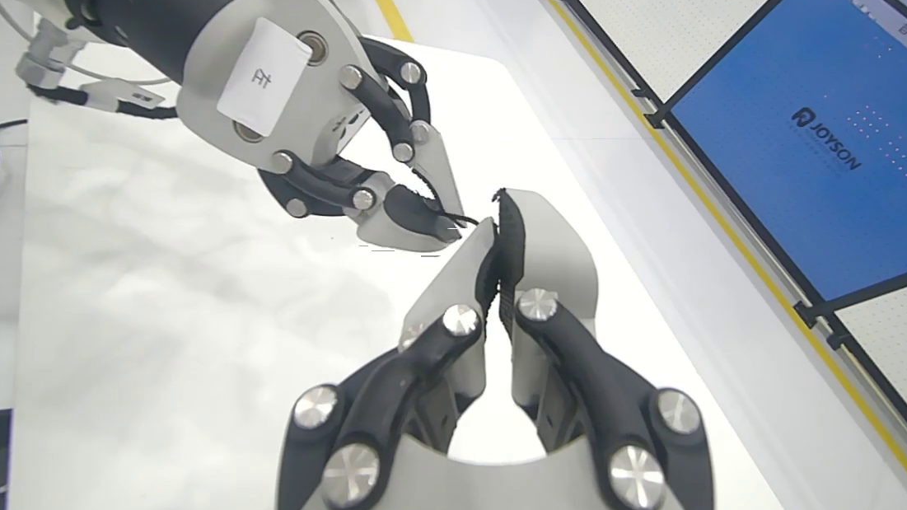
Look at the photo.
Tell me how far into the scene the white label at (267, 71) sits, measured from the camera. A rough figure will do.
Roughly 14 cm

